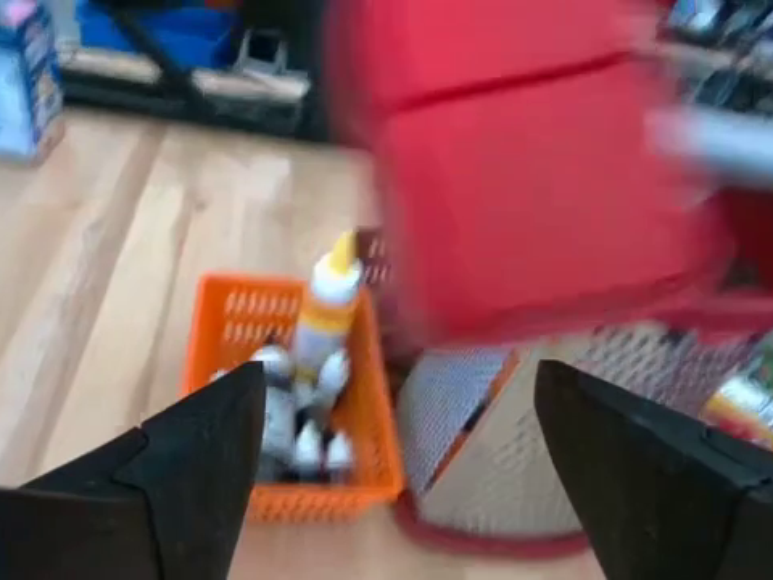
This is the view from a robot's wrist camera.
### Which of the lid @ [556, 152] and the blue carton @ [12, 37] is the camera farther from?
It's the blue carton.

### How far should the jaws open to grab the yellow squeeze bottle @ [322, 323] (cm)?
Looks like 3 centimetres.

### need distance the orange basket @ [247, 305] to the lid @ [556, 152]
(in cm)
About 29 centimetres, straight-line.

